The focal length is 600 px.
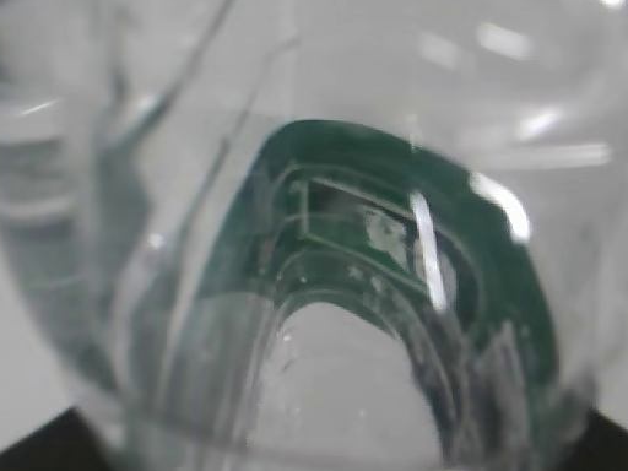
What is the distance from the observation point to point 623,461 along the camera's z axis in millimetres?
67

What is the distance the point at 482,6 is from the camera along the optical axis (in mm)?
333

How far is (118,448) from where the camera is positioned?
0.236ft

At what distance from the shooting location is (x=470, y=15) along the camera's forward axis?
33.3 cm

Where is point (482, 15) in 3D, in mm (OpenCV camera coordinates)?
(96, -125, 333)

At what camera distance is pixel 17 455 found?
71mm

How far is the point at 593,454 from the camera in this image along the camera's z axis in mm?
69

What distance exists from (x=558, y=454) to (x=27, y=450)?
6.1cm

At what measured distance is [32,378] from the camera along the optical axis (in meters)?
0.346

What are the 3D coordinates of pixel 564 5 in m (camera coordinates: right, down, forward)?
(0.144, -0.132, 0.336)

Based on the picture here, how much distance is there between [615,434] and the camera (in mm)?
74

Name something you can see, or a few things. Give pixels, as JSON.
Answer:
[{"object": "clear bottle", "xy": [336, 223]}]
